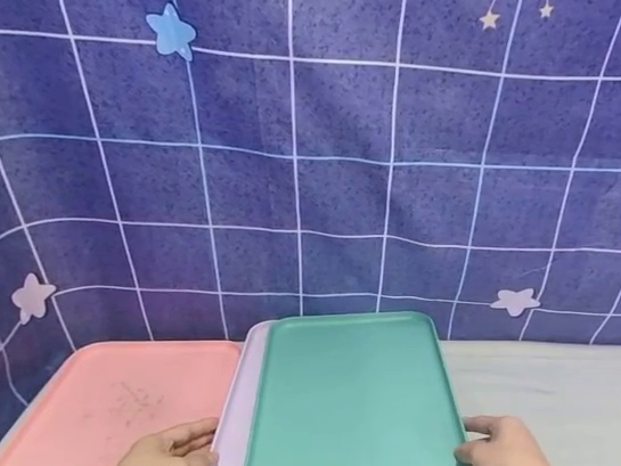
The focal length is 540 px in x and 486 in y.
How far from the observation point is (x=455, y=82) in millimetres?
550

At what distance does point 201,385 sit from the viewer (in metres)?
0.704

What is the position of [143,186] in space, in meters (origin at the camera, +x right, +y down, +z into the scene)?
(-0.186, -0.057, 0.663)

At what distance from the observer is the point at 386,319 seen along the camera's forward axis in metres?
0.730

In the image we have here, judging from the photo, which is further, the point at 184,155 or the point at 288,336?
the point at 288,336

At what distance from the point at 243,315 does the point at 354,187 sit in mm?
269

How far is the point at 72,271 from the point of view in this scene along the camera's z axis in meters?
0.744

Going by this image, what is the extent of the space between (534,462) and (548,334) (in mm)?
345

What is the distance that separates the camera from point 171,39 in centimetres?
56.0

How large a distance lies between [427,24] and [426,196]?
19.4cm

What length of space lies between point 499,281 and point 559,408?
18.6 cm

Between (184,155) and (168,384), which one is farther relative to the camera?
(168,384)

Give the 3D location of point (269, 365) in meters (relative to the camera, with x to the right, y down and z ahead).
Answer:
(-0.048, 0.177, 0.654)

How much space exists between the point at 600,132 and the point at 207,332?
57.5 cm

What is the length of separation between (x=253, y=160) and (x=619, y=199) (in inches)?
16.69

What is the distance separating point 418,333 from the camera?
0.694 metres

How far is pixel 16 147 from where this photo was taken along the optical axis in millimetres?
651

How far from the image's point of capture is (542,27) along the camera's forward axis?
0.502m

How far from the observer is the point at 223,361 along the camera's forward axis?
0.734 m

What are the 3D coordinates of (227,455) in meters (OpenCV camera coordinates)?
(-0.081, 0.243, 0.534)
